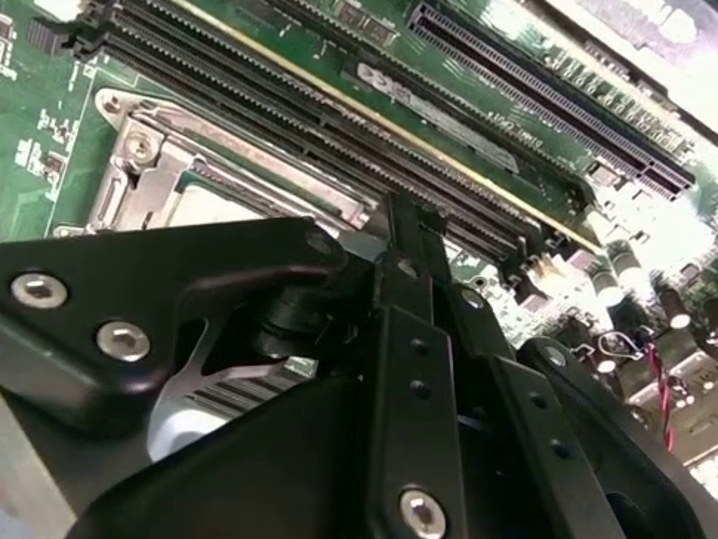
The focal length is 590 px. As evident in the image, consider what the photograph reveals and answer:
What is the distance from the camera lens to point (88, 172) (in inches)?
7.12

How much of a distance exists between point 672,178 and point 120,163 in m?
0.156

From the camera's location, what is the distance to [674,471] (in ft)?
0.311

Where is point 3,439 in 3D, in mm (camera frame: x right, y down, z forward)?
(-43, 20, 71)

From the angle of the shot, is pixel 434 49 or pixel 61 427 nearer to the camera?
pixel 61 427

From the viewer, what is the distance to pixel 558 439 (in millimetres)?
86

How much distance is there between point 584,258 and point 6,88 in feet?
0.562

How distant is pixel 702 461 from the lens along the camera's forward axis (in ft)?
0.619

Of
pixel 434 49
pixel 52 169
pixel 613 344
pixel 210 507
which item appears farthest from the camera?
pixel 613 344

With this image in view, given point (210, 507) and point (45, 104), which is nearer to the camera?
point (210, 507)

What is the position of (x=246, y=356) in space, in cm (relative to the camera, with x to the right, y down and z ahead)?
(-2.0, 1.6, 10.6)

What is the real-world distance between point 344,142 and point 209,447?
11.1cm

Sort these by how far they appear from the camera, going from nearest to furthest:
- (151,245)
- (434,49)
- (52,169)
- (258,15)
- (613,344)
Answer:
(151,245) < (258,15) < (434,49) < (52,169) < (613,344)

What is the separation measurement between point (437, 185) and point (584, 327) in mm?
78

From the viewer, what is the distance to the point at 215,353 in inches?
4.03

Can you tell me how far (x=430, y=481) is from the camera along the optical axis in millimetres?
68

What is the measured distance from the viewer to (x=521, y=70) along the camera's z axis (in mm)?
141

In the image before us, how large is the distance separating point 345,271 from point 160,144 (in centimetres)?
8.3

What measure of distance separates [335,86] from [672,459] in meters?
0.096

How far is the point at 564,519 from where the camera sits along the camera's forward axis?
0.071m

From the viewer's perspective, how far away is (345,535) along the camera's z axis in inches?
2.54

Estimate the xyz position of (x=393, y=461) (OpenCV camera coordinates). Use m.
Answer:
(0.004, 0.022, 0.068)
